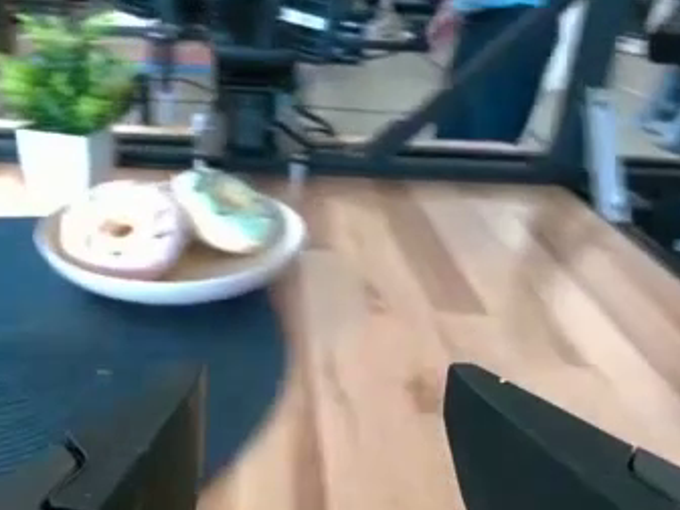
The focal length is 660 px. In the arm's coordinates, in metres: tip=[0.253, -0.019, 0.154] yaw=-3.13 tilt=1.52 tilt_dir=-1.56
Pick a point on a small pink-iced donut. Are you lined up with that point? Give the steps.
Small pink-iced donut: at (124, 231)
Where the gripper would land, going straight down: below the image
Gap right in the image ≈ -0.119 m
Gap up in the image ≈ 0.353 m
Image right, in the arm's axes = (cos(yaw), sin(yaw)) = (cos(-3.13), sin(-3.13)) = (-1.000, -0.012)
Image up, in the arm's axes = (-sin(yaw), cos(yaw)) = (0.012, -1.000)
Move = gap right · image right + gap up · image up = -0.119 · (-1.000, -0.012) + 0.353 · (0.012, -1.000) = (0.123, -0.352) m
New position = tip + move = (0.253, -0.019) + (0.123, -0.352) = (0.376, -0.371) m
Distance to move = √(0.123² + (-0.352)²) = 0.373 m
Lined up (within 0.02 m)? 0.373 ≥ 0.02, so no
